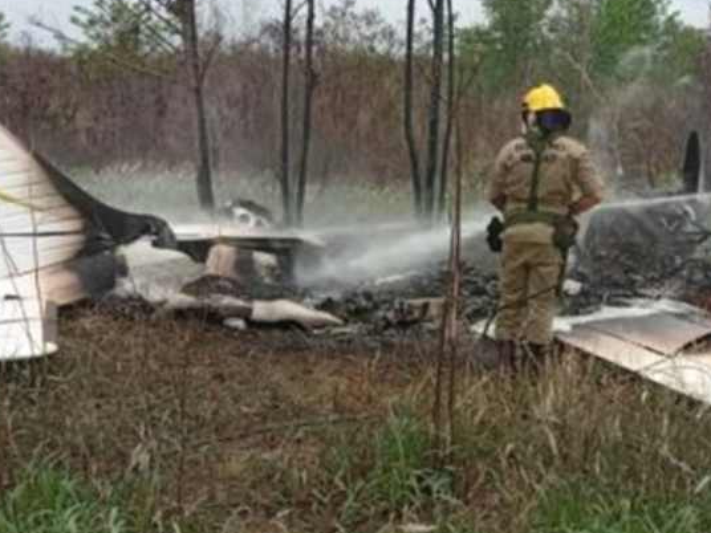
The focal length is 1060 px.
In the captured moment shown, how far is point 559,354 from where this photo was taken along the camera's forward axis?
645cm

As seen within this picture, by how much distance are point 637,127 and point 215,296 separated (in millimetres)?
10320

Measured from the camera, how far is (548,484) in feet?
13.2

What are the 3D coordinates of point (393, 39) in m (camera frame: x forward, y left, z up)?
(18.75, -0.68, 4.05)

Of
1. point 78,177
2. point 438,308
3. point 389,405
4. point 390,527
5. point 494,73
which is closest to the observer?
point 390,527

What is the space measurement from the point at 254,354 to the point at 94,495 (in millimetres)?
2884

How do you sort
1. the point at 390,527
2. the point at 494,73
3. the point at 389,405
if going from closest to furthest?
the point at 390,527 → the point at 389,405 → the point at 494,73

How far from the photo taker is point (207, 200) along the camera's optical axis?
11148 mm

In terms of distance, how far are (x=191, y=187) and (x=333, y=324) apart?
800 cm

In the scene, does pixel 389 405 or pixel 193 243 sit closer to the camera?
pixel 389 405

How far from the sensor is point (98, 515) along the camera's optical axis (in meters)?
3.93

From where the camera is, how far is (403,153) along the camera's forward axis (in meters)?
15.7

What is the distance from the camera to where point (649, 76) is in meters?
20.6

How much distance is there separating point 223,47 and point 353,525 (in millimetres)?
14974

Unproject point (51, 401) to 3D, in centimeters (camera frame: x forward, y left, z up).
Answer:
(523, 146, -65)

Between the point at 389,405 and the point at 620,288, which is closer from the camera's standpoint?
the point at 389,405

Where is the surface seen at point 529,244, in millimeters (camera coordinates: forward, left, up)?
(6493, -1082, 136)

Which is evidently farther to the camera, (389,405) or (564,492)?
(389,405)

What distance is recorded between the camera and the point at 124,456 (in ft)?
15.3

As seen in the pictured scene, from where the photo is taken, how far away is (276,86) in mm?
16360

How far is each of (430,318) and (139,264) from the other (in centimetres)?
232

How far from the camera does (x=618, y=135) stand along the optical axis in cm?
1530

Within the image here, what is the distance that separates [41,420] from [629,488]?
2.64m
